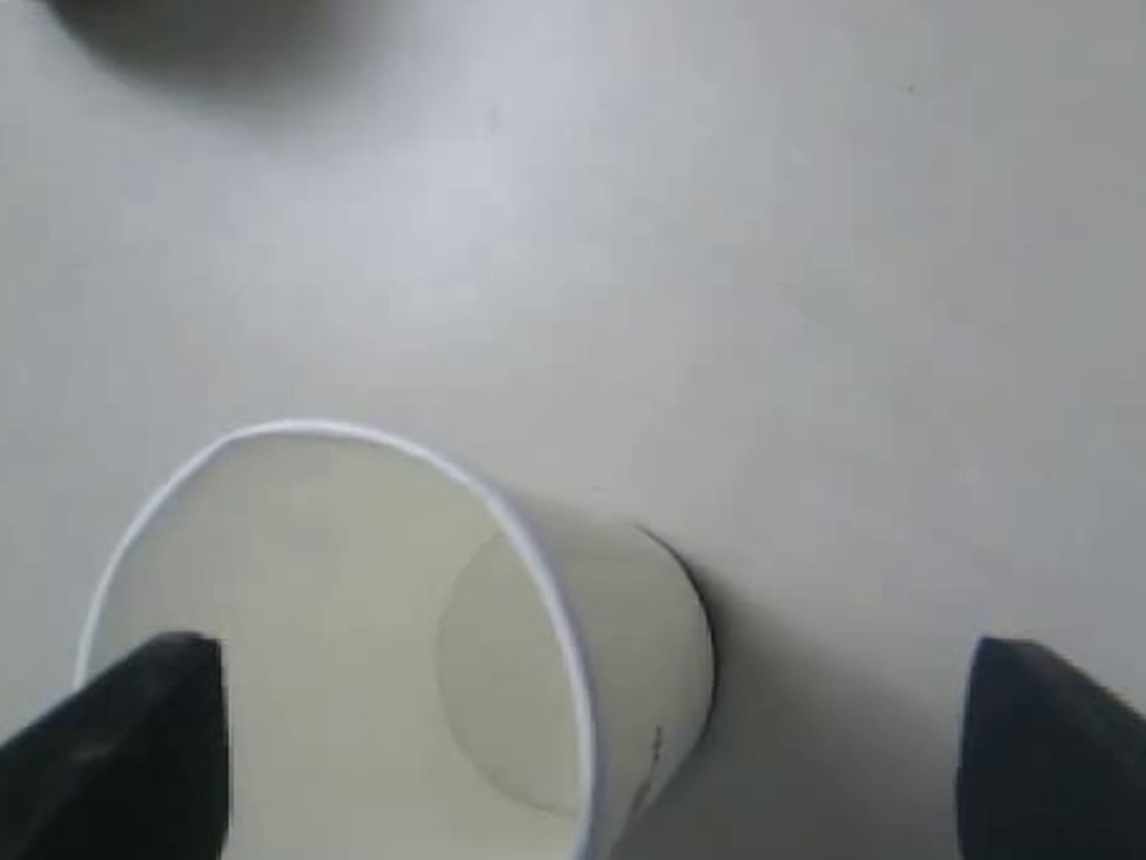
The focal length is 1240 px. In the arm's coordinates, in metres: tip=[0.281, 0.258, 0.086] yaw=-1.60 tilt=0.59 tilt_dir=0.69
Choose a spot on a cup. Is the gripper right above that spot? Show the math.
Cup: pixel (468, 660)
Where the gripper would land: (826, 628)
Offset right in the picture ≈ -0.065 m
Offset up in the picture ≈ -0.009 m
Picture right, in the arm's axes = (cos(yaw), sin(yaw)) = (cos(-1.60), sin(-1.60)) = (-0.029, -1.000)
Picture up, in the arm's axes = (-sin(yaw), cos(yaw)) = (1.000, -0.029)
Move = offset right × picture right + offset up × picture up = -0.065 × (-0.029, -1.000) + (-0.009) × (1.000, -0.029) = (-0.007, 0.065) m
New position = tip + move = (0.281, 0.258) + (-0.007, 0.065) = (0.274, 0.323) m
Length of the move = √((-0.007)² + 0.065²) = 0.065 m
Lined up (within 0.02 m)? 0.065 ≥ 0.02, so no
